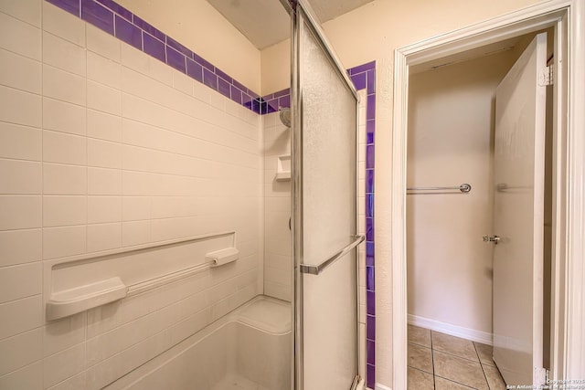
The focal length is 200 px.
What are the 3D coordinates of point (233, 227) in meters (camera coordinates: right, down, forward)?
(-0.38, 0.21, 1.31)

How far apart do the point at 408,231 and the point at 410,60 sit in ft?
4.41

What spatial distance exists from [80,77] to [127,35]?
27 centimetres

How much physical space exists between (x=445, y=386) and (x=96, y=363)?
5.71ft

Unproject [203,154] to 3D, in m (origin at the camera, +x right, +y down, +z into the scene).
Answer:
(-0.49, -0.22, 1.13)

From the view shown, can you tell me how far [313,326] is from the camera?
716 mm

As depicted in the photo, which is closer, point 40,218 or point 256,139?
point 40,218

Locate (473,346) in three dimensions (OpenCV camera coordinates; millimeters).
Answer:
(1333, 1114, 1493)

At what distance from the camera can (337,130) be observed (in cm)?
90

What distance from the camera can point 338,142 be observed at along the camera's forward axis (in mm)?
909

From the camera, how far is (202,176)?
113cm

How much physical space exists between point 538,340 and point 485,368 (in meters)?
0.64

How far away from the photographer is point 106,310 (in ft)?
2.56

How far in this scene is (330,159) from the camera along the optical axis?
0.83m

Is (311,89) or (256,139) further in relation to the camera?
(256,139)

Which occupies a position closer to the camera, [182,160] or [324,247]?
[324,247]

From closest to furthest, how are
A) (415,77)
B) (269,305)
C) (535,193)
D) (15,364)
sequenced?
(15,364) → (535,193) → (269,305) → (415,77)

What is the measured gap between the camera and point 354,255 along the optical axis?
1096 mm

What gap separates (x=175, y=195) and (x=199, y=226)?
22 centimetres

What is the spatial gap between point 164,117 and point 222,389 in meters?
1.43

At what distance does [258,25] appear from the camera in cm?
126

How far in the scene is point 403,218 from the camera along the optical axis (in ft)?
3.48

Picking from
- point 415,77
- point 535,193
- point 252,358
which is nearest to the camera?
point 535,193
